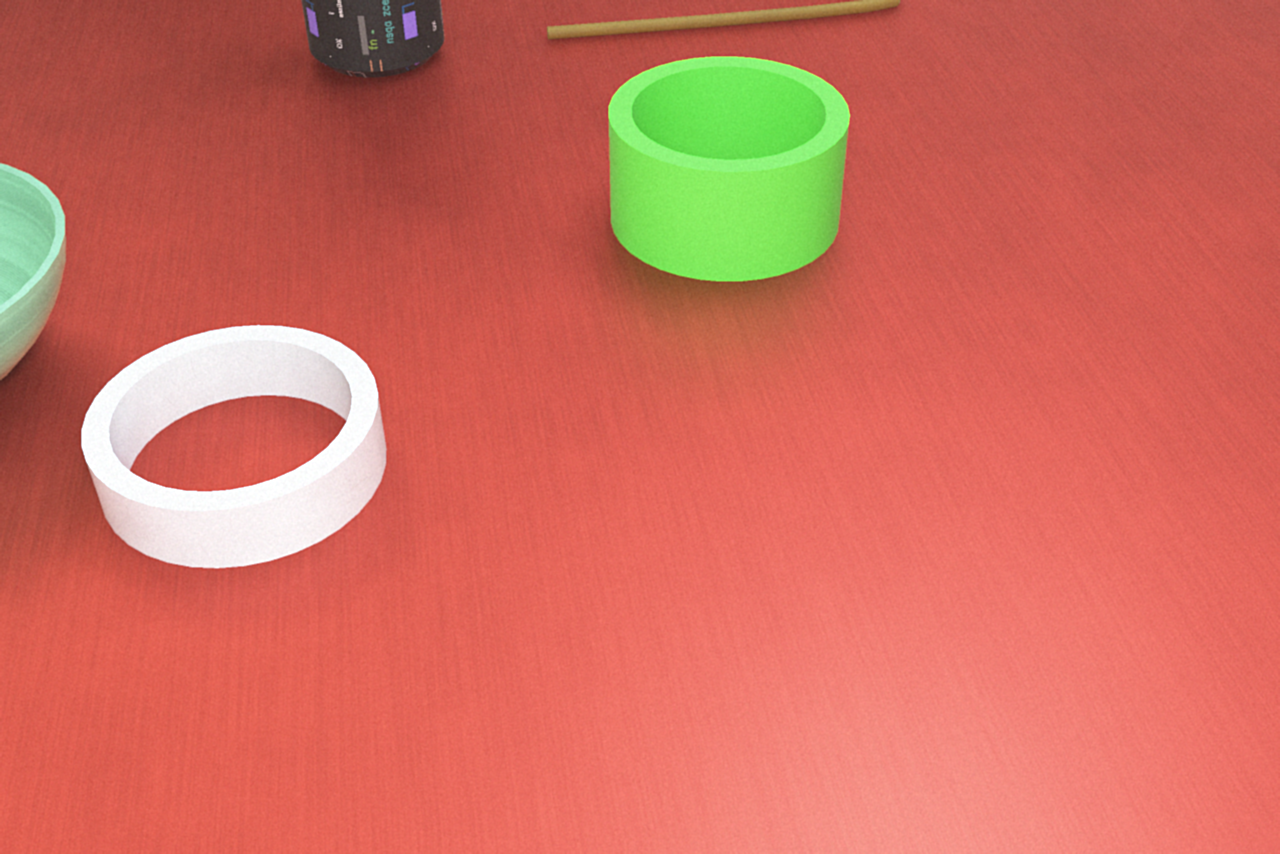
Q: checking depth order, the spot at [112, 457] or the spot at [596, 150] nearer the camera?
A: The spot at [112, 457]
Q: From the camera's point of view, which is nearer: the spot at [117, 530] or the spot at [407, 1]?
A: The spot at [117, 530]
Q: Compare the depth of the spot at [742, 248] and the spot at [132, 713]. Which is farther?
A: The spot at [742, 248]
